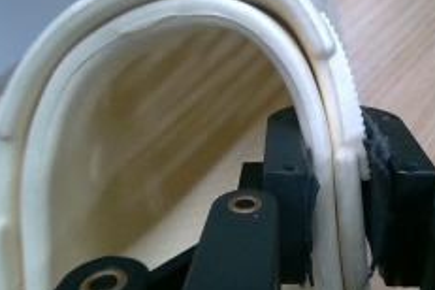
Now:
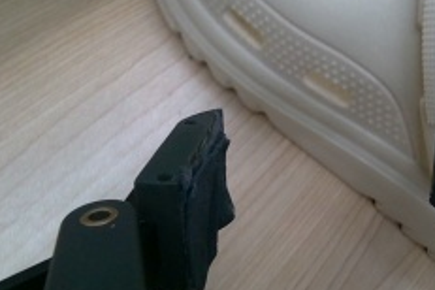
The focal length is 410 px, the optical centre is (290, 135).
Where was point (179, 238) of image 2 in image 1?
on the gripper
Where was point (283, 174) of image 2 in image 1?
hidden
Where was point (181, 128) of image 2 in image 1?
on the gripper
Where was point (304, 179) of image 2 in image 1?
hidden
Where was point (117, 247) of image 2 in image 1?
on the gripper
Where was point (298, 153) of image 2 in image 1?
hidden
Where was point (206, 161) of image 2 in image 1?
on the gripper
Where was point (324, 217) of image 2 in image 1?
out of view
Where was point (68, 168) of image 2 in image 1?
out of view
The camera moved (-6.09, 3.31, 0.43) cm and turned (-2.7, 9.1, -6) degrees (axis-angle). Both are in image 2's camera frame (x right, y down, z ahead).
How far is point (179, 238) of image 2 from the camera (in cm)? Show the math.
Match in image 1: it moves with the camera, so can't triangulate
Depth by eye ~ 7.4 cm
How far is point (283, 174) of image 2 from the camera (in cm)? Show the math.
Match in image 1: hidden, so can't triangulate
Depth by eye ~ 16.9 cm
